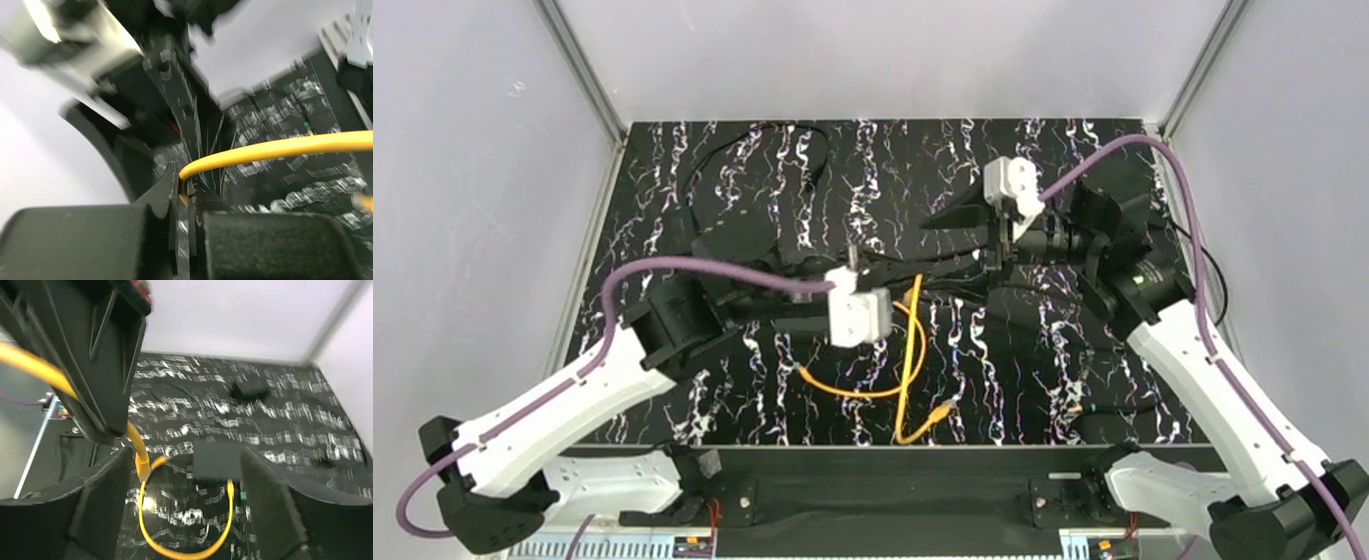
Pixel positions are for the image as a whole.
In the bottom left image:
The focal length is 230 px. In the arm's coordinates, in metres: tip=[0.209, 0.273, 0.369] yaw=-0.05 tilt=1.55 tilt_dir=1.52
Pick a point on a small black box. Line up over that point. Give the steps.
Small black box: at (218, 458)
Where the gripper would land: (157, 550)
Error right in the picture ≈ 0.127 m
Error up in the picture ≈ 0.193 m
Picture right, in the arm's axes = (cos(yaw), sin(yaw)) = (cos(-0.05), sin(-0.05)) = (0.999, -0.050)
Picture up, in the arm's axes = (-sin(yaw), cos(yaw)) = (0.050, 0.999)
Move = error right × picture right + error up × picture up = 0.127 × (0.999, -0.050) + 0.193 × (0.050, 0.999) = (0.137, 0.186) m
New position = tip + move = (0.209, 0.273) + (0.137, 0.186) = (0.346, 0.459) m
Distance to move = √(0.137² + 0.186²) = 0.231 m
Lined up to begin with (within 0.02 m)? 0.231 ≥ 0.02, so no
